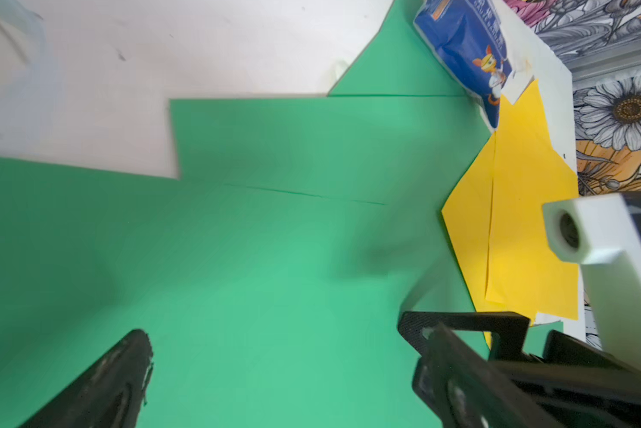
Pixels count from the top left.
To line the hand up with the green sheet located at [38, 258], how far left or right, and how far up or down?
Left: 9.0cm / up: 1.9cm
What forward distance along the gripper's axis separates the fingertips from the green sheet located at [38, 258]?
1.8cm
